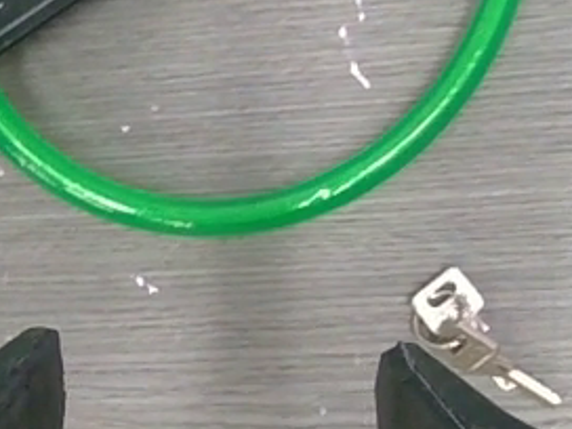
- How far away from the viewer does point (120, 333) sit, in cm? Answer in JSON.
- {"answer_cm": 29.4}
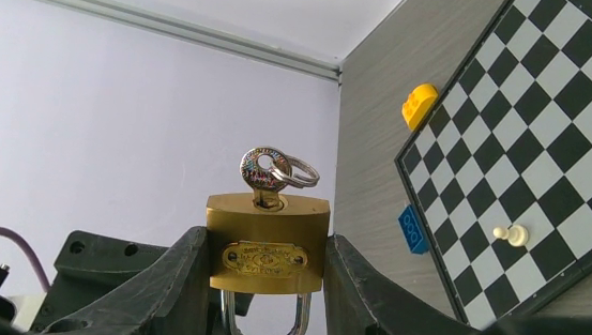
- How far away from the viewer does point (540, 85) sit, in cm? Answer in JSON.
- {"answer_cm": 48.4}
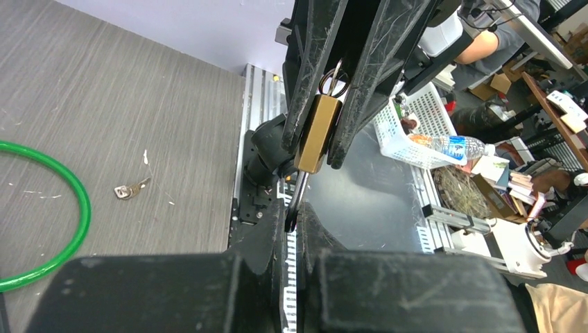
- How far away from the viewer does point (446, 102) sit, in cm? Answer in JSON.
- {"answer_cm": 93.0}
